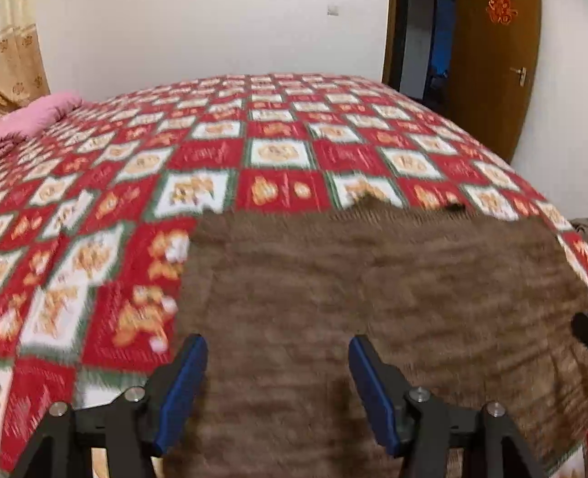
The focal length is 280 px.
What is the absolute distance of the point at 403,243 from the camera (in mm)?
223

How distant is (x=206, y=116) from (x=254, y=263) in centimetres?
42.4

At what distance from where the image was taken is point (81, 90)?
1358 mm

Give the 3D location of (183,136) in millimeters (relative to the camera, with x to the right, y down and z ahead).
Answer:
(-176, -170, 408)

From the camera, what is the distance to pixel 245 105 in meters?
0.564

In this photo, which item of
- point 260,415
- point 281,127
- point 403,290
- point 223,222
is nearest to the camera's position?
point 260,415

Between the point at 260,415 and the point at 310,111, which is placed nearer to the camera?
the point at 260,415

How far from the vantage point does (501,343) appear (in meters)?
0.148

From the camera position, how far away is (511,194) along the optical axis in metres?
0.347

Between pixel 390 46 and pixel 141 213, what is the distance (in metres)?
2.344

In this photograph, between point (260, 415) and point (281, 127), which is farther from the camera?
point (281, 127)

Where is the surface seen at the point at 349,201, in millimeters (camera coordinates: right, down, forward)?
(57, -39, 283)

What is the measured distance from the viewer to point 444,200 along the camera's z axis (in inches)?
11.89

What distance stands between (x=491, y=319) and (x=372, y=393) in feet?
0.468

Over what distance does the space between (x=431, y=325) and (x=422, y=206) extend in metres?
0.161

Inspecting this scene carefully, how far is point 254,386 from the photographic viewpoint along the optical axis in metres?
0.132

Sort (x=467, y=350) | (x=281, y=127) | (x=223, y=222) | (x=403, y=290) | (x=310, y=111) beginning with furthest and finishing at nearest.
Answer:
(x=310, y=111), (x=281, y=127), (x=223, y=222), (x=403, y=290), (x=467, y=350)

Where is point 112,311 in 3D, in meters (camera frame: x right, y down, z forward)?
(-0.128, 0.049, 0.163)

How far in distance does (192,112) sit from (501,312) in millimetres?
637

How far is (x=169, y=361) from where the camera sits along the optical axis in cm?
14.0

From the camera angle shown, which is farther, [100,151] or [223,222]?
[100,151]

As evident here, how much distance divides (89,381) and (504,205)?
1.604 feet

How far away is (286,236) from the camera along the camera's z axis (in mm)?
222
